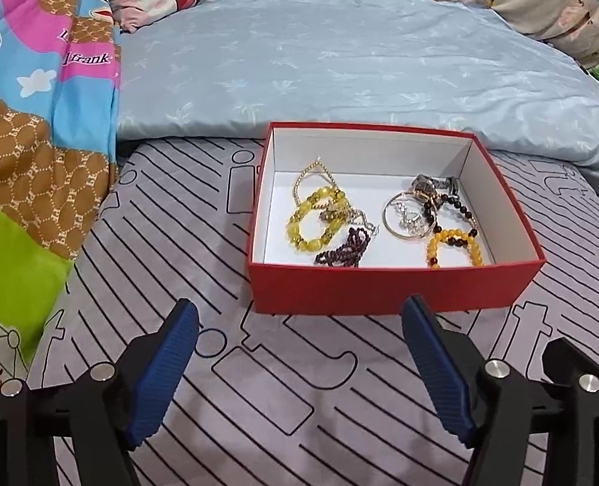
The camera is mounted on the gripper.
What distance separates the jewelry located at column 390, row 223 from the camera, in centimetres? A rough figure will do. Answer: About 34 centimetres.
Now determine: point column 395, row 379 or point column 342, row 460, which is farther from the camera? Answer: Point column 395, row 379 is further away.
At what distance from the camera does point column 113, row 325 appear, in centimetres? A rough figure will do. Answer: It's 25 centimetres away.
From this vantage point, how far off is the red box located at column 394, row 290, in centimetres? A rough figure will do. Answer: Maybe 24 centimetres.
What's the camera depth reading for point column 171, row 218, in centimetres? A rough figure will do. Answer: Point column 171, row 218 sits about 33 centimetres away.
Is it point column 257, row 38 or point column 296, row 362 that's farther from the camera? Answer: Point column 257, row 38 is more distant.
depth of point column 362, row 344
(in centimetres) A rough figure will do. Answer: About 26 centimetres.
